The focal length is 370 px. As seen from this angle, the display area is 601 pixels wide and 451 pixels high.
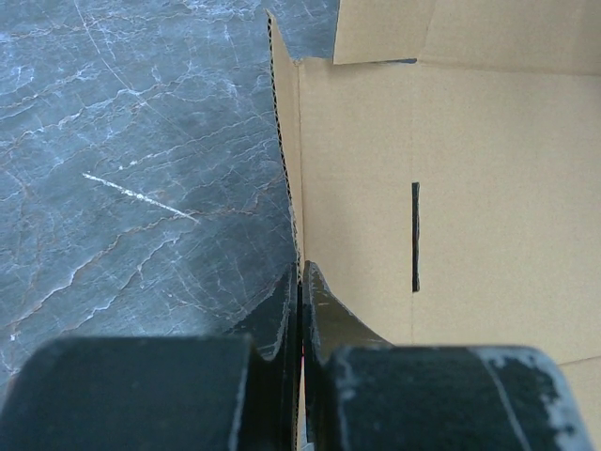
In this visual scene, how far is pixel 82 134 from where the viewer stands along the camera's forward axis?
0.204 m

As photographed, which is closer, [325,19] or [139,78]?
[139,78]

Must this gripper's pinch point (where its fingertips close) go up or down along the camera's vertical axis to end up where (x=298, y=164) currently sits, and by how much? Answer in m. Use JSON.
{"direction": "up", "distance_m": 0.051}

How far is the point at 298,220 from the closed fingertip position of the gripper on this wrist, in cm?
4.3

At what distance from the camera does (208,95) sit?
22.7 centimetres

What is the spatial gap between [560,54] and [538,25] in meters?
0.027

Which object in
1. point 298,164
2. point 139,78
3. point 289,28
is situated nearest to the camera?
point 298,164

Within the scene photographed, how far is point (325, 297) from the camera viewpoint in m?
0.105

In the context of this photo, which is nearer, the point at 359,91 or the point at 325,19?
the point at 359,91

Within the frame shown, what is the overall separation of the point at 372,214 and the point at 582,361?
0.506 ft

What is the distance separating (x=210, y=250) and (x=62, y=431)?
0.583 feet

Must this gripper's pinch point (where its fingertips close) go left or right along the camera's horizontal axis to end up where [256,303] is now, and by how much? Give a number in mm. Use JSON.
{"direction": "left", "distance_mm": 25}

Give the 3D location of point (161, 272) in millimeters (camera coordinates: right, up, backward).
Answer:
(-77, -24, -195)

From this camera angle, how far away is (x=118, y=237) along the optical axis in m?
0.195

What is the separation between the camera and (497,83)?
0.220 m

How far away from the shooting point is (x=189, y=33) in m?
0.235

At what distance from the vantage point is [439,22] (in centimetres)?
19.5

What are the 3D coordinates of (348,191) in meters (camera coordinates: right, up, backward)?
(0.023, 0.019, -0.198)

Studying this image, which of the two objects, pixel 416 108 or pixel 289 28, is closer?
pixel 416 108

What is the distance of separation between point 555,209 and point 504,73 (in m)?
0.087

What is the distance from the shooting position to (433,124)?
0.211 meters

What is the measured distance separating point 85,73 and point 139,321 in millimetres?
147

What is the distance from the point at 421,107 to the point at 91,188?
189 millimetres

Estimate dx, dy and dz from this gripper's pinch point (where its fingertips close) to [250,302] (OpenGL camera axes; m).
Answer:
(-0.029, -0.022, -0.052)

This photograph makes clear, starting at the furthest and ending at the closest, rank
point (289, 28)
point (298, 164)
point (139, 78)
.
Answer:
point (289, 28) → point (139, 78) → point (298, 164)

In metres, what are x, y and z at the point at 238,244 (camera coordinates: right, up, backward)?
(-0.038, -0.010, -0.208)

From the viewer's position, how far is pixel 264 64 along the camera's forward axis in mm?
241
